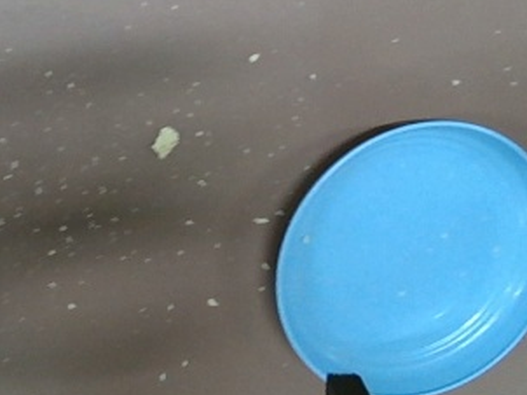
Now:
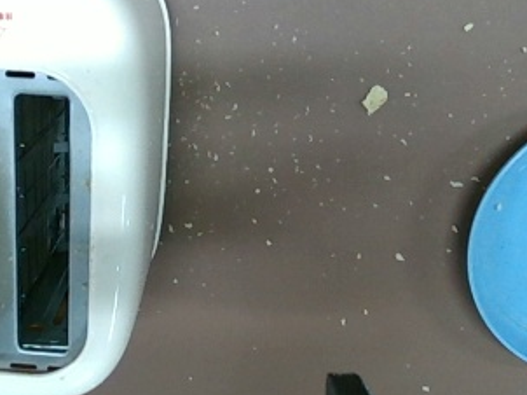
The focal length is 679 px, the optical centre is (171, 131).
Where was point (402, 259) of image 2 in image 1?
[215, 304]
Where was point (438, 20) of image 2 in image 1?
[222, 52]
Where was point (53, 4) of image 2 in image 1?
out of view
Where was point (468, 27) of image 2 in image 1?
[254, 57]
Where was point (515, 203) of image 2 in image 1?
[321, 234]
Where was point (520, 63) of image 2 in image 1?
[310, 91]
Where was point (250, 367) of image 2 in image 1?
out of view
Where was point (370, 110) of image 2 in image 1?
[162, 154]
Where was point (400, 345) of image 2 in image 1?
[225, 391]
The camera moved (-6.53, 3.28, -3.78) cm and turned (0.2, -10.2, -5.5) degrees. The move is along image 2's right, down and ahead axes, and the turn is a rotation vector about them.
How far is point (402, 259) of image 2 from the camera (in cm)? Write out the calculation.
Same point in image 1: (215, 304)
Lens distortion: small
Without the rotation = (215, 304) rotated by (-0.2, 10.2, 5.5) degrees = (321, 320)
Shift in x = 321 − 402 = -81 px
Pixels from centre = 321 − 171 = 150 px
Depth = (focal length × move right − pixels from centre × move ahead) ÷ shift = (679 × (-6.53) − 150 × (-3.78)) ÷ (-81) = (-4433.87 − (-567)) ÷ (-81) = -3866.87 ÷ (-81) = 47.7 cm
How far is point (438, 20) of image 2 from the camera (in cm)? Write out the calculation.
Same point in image 1: (222, 52)
Lens distortion: small
Without the rotation = (222, 52) rotated by (-0.2, 10.2, 5.5) degrees = (354, 63)
Shift in x = 354 − 438 = -84 px
Pixels from centre = 354 − 171 = 183 px
Depth = (focal length × move right − pixels from centre × move ahead) ÷ shift = (679 × (-6.53) − 183 × (-3.78)) ÷ (-84) = (-4433.87 − (-691.74)) ÷ (-84) = -3742.13 ÷ (-84) = 44.5 cm
